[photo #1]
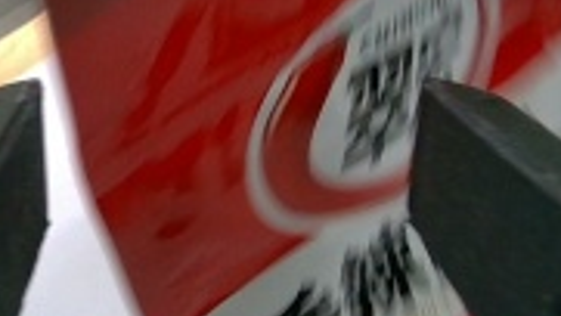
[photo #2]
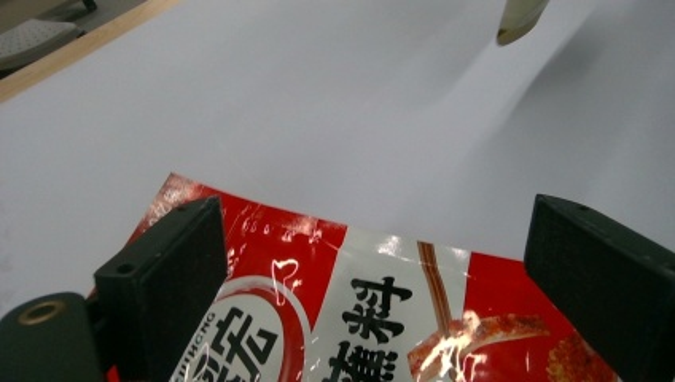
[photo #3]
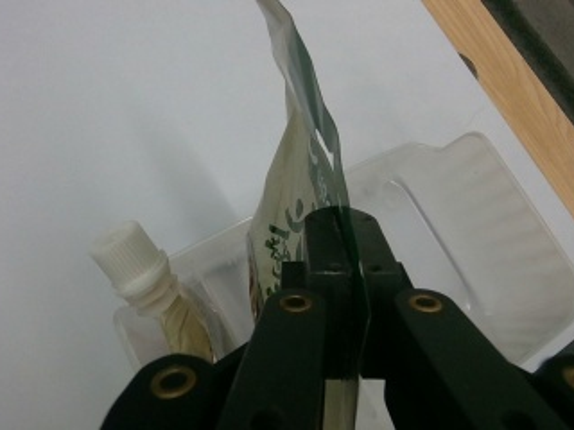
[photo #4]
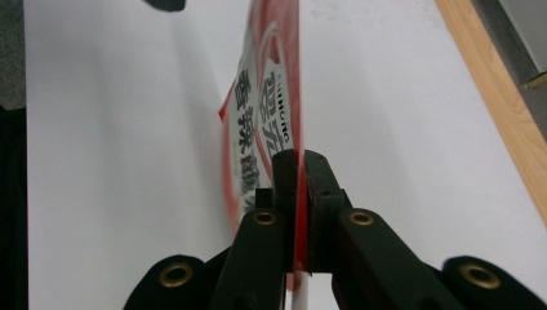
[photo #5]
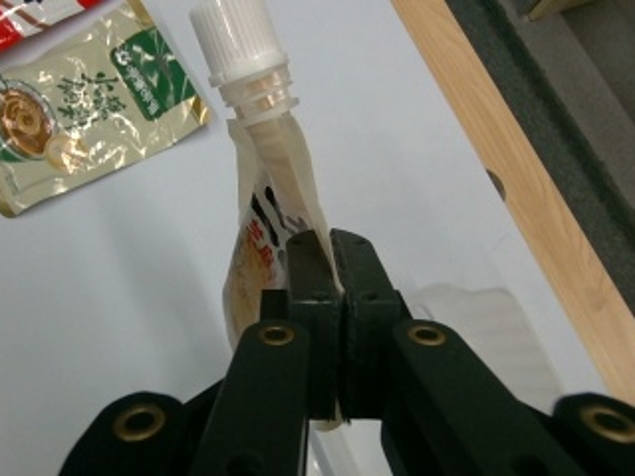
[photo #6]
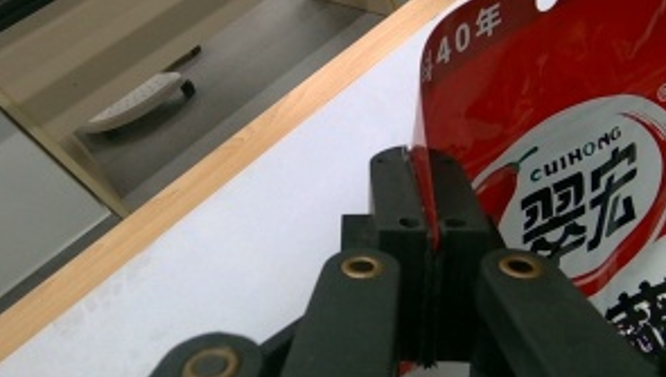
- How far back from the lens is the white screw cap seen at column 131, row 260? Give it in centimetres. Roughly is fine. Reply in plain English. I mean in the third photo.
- The camera is 12 centimeters from the white screw cap seen at column 131, row 260.
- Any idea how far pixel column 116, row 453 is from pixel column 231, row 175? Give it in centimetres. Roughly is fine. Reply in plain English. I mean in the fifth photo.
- Approximately 33 centimeters.
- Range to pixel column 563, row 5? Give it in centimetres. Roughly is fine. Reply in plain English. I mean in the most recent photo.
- It's roughly 10 centimeters from the lens.
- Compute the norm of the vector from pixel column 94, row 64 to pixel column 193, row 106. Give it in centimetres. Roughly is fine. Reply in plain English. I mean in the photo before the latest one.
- Around 9 centimeters, point to point.
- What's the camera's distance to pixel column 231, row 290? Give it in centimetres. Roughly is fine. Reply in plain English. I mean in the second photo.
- 16 centimeters.
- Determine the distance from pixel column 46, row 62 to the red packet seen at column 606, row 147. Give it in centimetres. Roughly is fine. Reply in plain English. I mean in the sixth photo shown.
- 138 centimeters or so.
